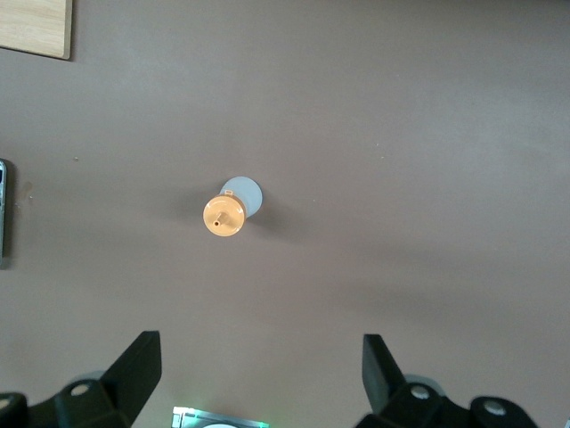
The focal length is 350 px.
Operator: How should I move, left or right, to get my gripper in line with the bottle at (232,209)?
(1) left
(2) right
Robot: (1)
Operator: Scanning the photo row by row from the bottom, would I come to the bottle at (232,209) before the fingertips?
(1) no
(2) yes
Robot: (1)
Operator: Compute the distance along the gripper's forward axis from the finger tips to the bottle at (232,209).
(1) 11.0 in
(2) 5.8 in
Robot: (1)
